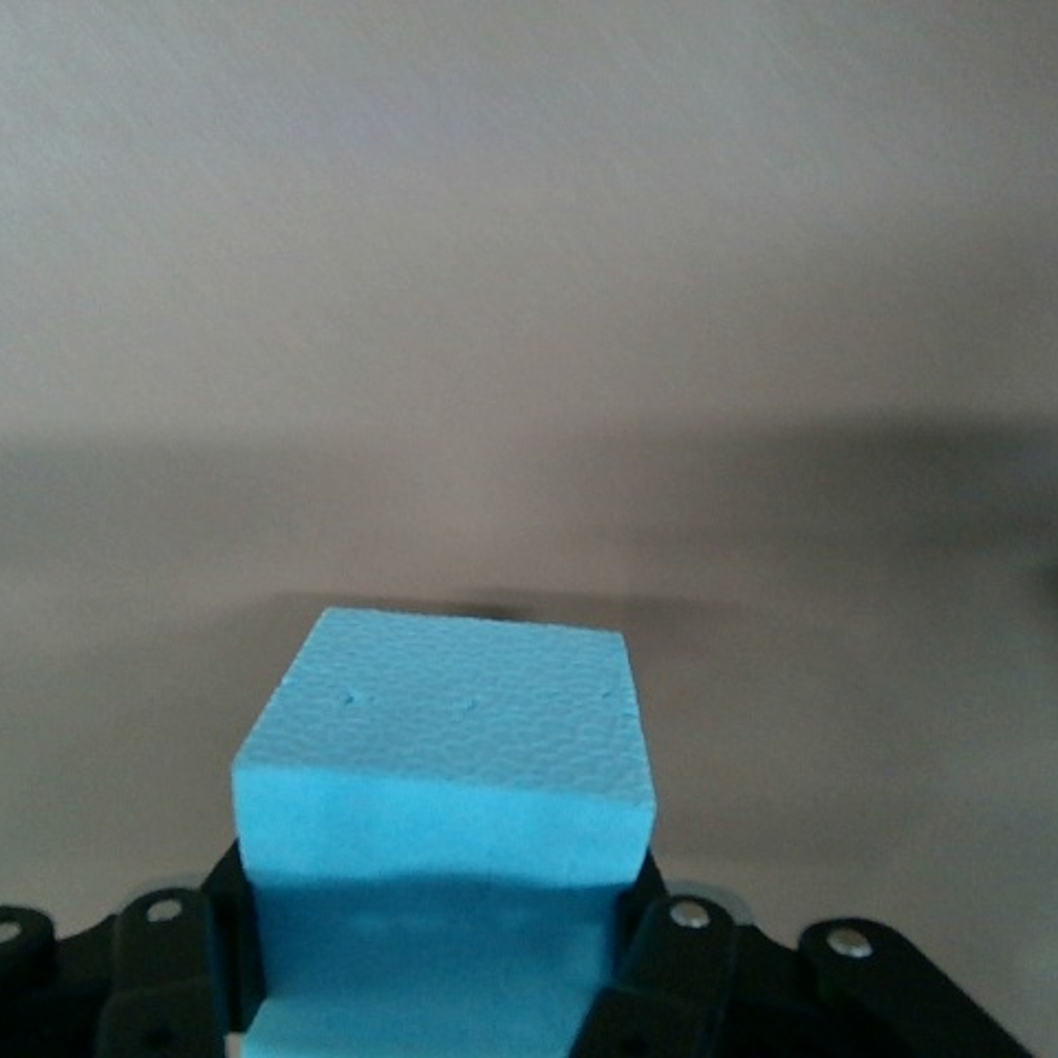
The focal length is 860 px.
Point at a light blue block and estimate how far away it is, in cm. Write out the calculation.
Pixel: (444, 783)
Opposite edges: (239, 833), (649, 833)
Apparent size = 649 - 239 = 410 px
Real size: about 5.9 cm
Depth = focal length * real size / apparent size = 860 * 5.9 / 410 = 12.4 cm
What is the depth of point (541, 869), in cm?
12.2
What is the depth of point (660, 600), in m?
0.21
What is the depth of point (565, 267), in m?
0.19
